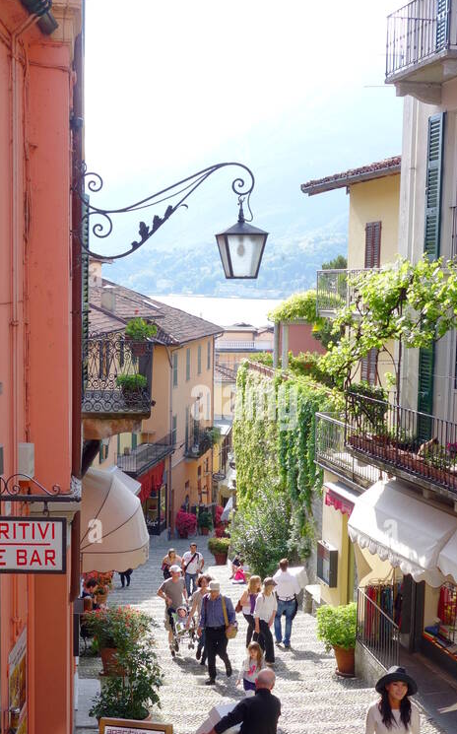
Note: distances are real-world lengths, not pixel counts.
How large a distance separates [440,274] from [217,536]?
2984 centimetres

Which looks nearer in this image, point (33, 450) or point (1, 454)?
point (1, 454)

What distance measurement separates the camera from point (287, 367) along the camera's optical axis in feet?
95.0

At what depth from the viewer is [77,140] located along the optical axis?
36.6ft

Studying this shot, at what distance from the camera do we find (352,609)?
17.6 meters

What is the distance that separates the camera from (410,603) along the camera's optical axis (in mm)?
19384

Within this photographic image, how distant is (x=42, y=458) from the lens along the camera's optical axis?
29.8ft

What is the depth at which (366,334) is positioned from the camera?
55.3ft

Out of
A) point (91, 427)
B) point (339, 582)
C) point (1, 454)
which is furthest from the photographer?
point (339, 582)

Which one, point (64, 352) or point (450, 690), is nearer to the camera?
point (64, 352)

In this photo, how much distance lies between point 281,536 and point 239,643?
538 cm

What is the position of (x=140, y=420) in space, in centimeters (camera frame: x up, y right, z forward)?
(-66, -108, 1362)

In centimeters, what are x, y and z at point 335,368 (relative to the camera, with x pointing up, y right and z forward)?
(-4, 172, 1788)

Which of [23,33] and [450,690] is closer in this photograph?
[23,33]

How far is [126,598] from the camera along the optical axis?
25.8m

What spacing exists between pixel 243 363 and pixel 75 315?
22.7 metres

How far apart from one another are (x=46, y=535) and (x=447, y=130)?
46.1ft

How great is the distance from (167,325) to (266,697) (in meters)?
39.6

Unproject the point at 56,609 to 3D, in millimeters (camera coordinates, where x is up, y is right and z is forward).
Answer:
(-2034, -1444, 9231)

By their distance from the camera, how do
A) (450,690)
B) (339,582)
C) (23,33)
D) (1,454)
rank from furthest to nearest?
(339,582), (450,690), (23,33), (1,454)

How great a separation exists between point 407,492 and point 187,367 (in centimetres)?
3542

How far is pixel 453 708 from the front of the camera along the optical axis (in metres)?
13.5

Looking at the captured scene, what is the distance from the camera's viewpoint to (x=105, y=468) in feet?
46.5
